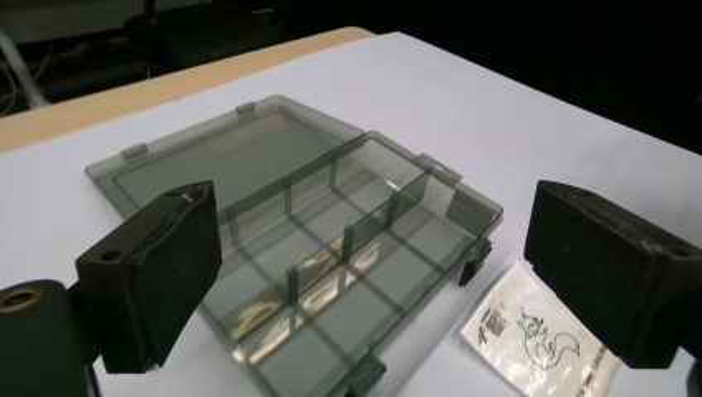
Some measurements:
Quick one: how much further out is the spot at [38, 186] than the spot at [659, 291]?
Answer: 222 mm
Depth reading at the spot at [535, 162]?
Answer: 379 mm
The spot at [57, 75] is how far from the camera?
Answer: 1488 mm
Estimate how far the spot at [57, 75] lies from the spot at [578, 156] in the physical scene.
Answer: 1898 mm
Would you say the spot at [173, 235] is behind the spot at [578, 156], depth-wise, from the camera's view? (yes/no)
Answer: No
